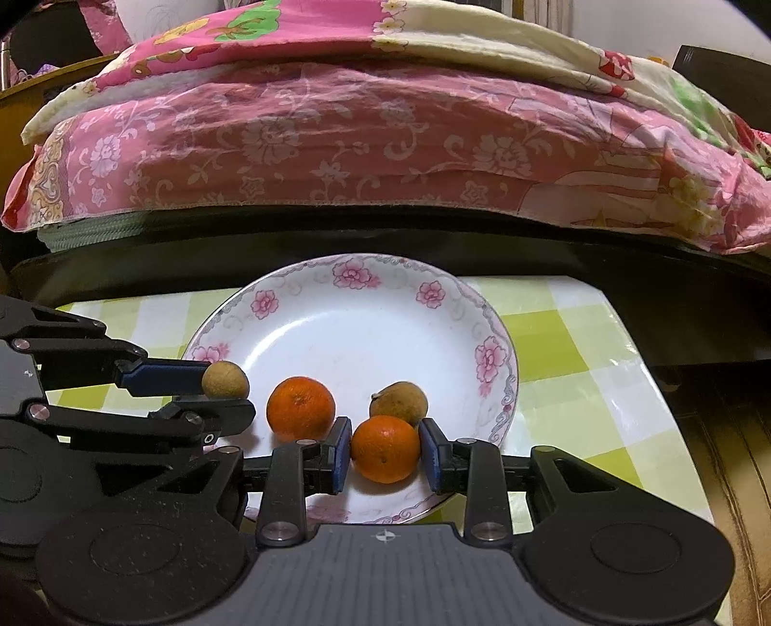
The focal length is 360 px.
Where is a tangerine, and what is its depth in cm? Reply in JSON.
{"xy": [384, 444], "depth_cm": 12.7}
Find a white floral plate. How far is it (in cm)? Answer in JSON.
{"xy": [360, 324], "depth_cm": 22.9}
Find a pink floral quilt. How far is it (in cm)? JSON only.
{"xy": [381, 131], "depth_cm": 21.1}
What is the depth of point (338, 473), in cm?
9.9
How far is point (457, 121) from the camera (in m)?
0.205
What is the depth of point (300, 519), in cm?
6.1
